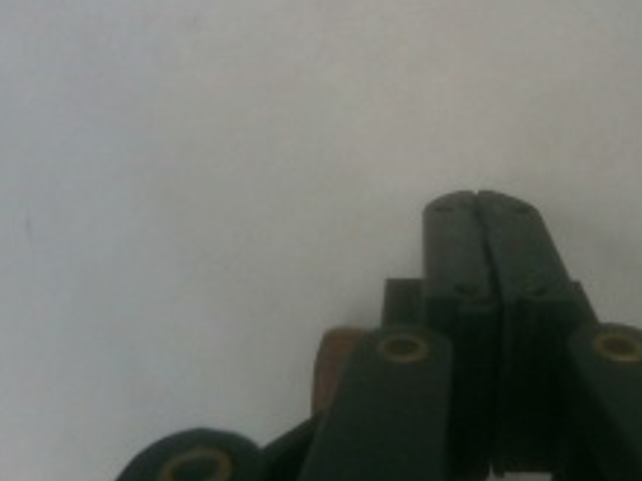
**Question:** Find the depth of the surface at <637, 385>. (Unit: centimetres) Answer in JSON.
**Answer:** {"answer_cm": 6.0}

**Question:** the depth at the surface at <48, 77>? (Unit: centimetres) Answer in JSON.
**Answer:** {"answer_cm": 14.7}

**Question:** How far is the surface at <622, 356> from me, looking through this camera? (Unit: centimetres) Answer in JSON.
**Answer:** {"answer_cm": 6.4}

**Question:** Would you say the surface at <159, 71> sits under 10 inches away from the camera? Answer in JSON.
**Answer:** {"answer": true}

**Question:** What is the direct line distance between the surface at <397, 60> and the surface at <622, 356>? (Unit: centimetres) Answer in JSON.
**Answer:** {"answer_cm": 7.6}

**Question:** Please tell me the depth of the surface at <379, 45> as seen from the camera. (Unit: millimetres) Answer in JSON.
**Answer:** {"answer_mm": 123}

